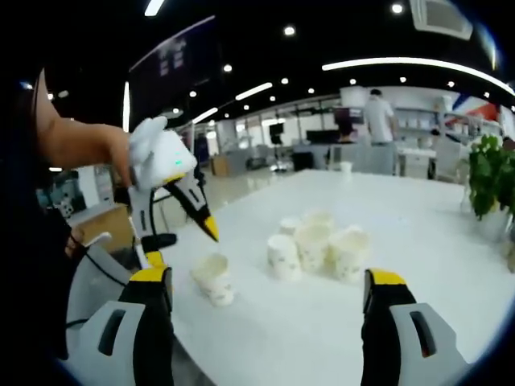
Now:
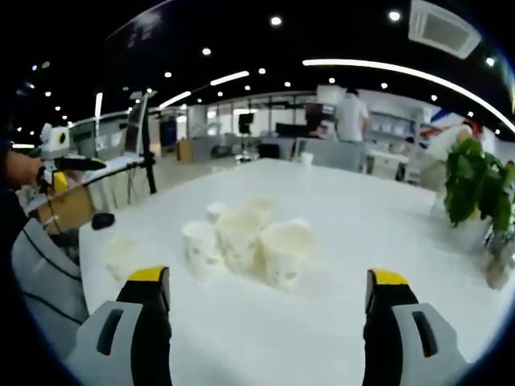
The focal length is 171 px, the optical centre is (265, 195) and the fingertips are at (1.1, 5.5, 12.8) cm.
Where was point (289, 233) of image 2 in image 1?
[351, 238]
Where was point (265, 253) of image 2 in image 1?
[335, 255]
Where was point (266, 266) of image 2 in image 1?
[336, 265]
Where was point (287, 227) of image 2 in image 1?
[349, 234]
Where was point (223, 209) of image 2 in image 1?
[294, 223]
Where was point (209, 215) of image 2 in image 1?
[283, 229]
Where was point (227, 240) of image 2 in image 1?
[304, 248]
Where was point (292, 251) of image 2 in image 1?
[357, 251]
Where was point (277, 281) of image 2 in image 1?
[344, 275]
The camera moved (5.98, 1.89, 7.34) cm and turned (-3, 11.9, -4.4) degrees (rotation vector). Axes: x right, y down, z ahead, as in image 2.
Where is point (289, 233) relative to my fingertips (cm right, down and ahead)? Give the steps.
Match in image 1: (351, 238)
Lens distortion: too large to triangulate
Depth by eye ≈ 23.8 cm
Right of the camera = (x − centre x) × depth ÷ focal length = (289 − 265) × 23.8 ÷ 171 = 3.3 cm
Down from the camera = (y − centre y) × depth ÷ focal length = (233 − 195) × 23.8 ÷ 171 = 5.3 cm
From the fingertips = (right, down, depth) − fingertips = (3.3, 5.3, 23.8) − (1.1, 5.5, 12.8) = (2.2, -0.2, 11.0) cm
Between the fingers? no
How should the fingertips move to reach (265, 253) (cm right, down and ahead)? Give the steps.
Match in image 1: (335, 255)
Lens distortion: too large to triangulate
Depth by eye ≈ 22.1 cm
Right of the camera ≈ 0.0 cm
Down from the camera ≈ 7.8 cm
From the fingertips = (right, down, depth) − fingertips = (0.0, 7.8, 22.1) − (1.1, 5.5, 12.8) = (-1.1, 2.3, 9.3) cm
Between the fingers? no
